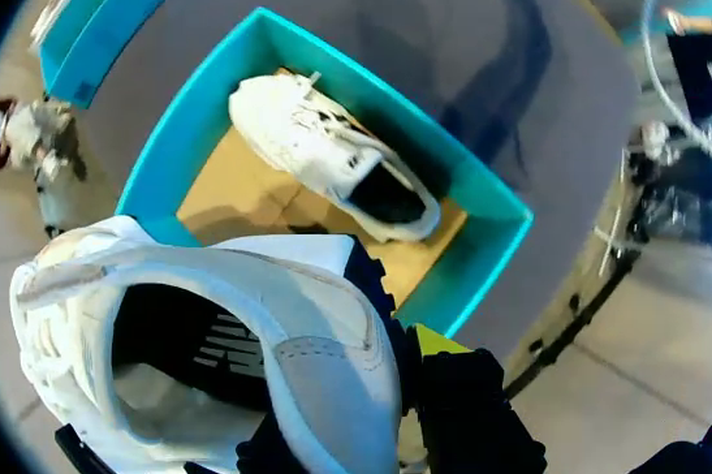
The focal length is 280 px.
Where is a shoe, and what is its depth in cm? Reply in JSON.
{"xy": [294, 128], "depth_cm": 25.7}
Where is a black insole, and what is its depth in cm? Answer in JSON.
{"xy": [378, 194], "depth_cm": 32.1}
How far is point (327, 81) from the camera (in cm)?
28.9
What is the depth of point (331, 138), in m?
0.258
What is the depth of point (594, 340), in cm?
113.6
